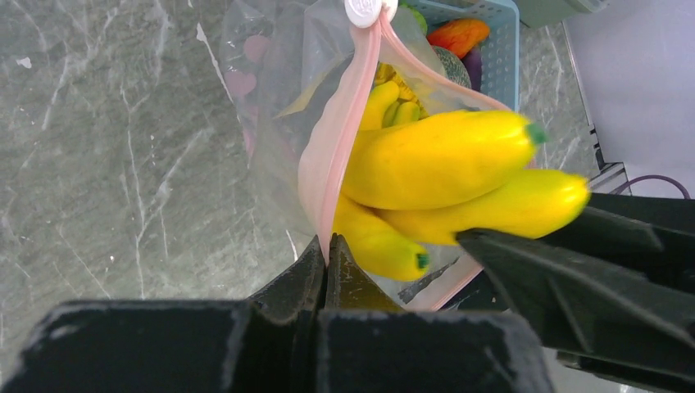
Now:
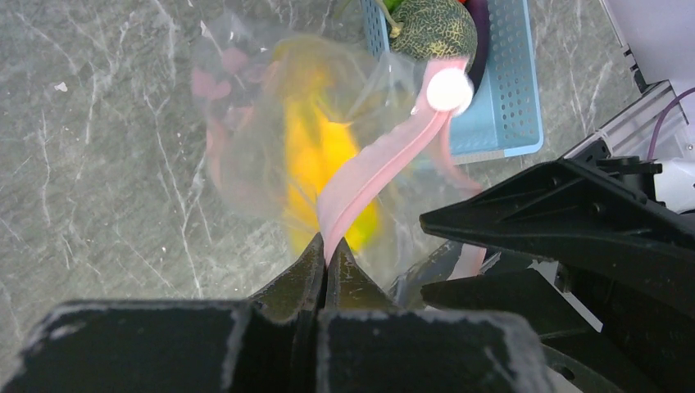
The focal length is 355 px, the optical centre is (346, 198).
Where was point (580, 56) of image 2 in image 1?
[554, 127]
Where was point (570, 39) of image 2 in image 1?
[548, 111]
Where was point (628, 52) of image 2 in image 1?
[593, 131]
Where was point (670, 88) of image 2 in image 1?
[623, 170]
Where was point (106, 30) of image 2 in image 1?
[91, 12]
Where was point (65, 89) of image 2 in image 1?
[29, 66]
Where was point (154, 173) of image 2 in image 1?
[116, 173]
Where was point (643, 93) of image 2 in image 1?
[601, 171]
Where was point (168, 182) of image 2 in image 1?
[130, 186]
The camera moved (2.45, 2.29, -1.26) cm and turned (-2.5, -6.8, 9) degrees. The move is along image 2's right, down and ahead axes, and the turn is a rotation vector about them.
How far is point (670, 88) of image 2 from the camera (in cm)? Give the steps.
In image 1: (623, 170)
Lens distortion: small
With the camera's turn undone = (623, 170) rotated by (2.5, 6.8, -9) degrees = (690, 99)
Shift in x = 690 − 670 = 20 px
Pixels from centre = 690 − 346 = 344 px
Depth = (focal length × move right − pixels from centre × move ahead) ÷ shift = (355 × 2.45 − 344 × (-1.26)) ÷ 20 = (869.75 − (-433.44)) ÷ 20 = 1303.19 ÷ 20 = 65.2 cm
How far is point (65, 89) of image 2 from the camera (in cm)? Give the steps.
In image 1: (29, 66)
Lens distortion: small
With the camera's turn undone = (29, 66) rotated by (2.5, 6.8, -9) degrees = (78, 106)
Shift in y = 106 − 89 = 17 px
Pixels from centre = 106 − 198 = -92 px
Depth = (focal length × move down − pixels from centre × move ahead) ÷ shift = (355 × 2.29 − (-92) × (-1.26)) ÷ 17 = (812.95 − 115.92) ÷ 17 = 697.03 ÷ 17 = 41.0 cm
